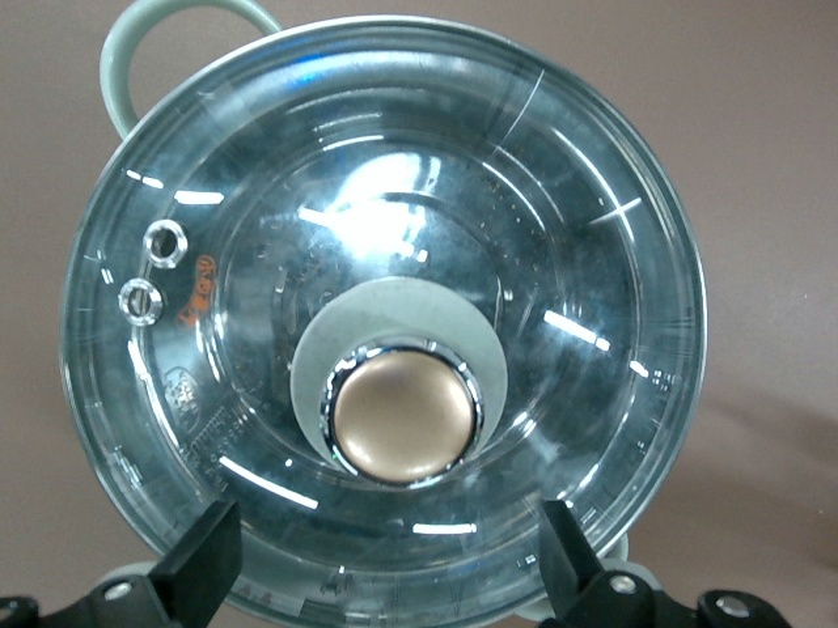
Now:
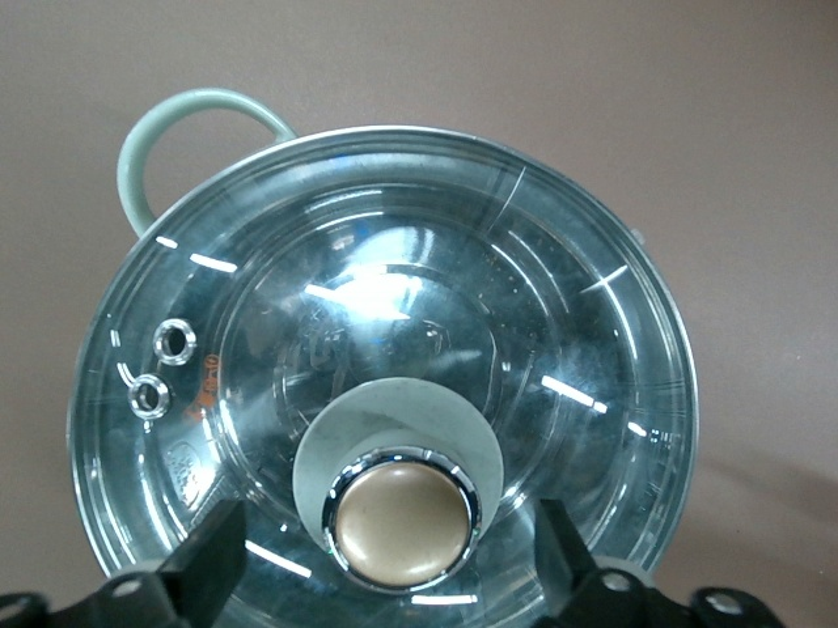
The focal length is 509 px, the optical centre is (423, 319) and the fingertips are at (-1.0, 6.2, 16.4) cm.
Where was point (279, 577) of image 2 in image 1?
[285, 510]
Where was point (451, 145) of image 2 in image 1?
[457, 42]
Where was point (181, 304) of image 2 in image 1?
[171, 211]
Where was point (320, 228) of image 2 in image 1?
[314, 151]
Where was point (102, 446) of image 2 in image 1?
[95, 360]
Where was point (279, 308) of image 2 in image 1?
[274, 233]
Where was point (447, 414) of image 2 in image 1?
[449, 314]
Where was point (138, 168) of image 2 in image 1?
[122, 63]
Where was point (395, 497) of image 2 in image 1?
[396, 389]
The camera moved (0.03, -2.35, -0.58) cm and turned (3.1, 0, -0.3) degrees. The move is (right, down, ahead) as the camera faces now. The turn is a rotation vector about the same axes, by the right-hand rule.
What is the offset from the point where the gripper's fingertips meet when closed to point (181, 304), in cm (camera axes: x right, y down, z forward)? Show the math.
In image 1: (171, 211)
Lens distortion: small
Corrected for the turn = (171, 211) rotated by (-3.1, 0, 0.3) degrees = (174, 238)
Parallax in y = 238 - 304 = -66 px
Pixels from centre = 238 - 319 = -81 px
Depth = (focal length * move down - pixels from centre * move ahead) / parallax = (509 * (-2.35) - (-81) * (-0.58)) / (-66) = (-1196.15 - 46.98) / (-66) = -1243.13 / (-66) = 18.8 cm
Right of the camera = (x - centre x) * depth / focal length = (181 - 423) * 18.8 / 509 = -8.9 cm
Down from the camera = (y - centre y) * depth / focal length = (304 - 319) * 18.8 / 509 = -0.6 cm
From the fingertips = (right, down, depth) - fingertips = (-8.9, -0.6, 18.8) - (-1.0, 6.2, 16.4) = (-7.9, -6.8, 2.4) cm
Is that point where the fingertips would close? no
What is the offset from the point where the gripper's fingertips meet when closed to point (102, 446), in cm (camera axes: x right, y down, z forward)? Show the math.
In image 1: (95, 360)
Lens distortion: small
Corrected for the turn = (95, 360) rotated by (-3.1, 0, 0.3) degrees = (93, 386)
Parallax in y = 386 - 446 = -60 px
Pixels from centre = 386 - 319 = 67 px
Depth = (focal length * move down - pixels from centre * move ahead) / parallax = (509 * (-2.35) - 67 * (-0.58)) / (-60) = (-1196.15 - (-38.86)) / (-60) = -1157.29 / (-60) = 19.3 cm
Right of the camera ≈ -12.3 cm
Down from the camera ≈ 4.9 cm
From the fingertips = (right, down, depth) - fingertips = (-12.3, 4.9, 19.3) - (-1.0, 6.2, 16.4) = (-11.3, -1.3, 2.9) cm
Is that point where the fingertips would close? no
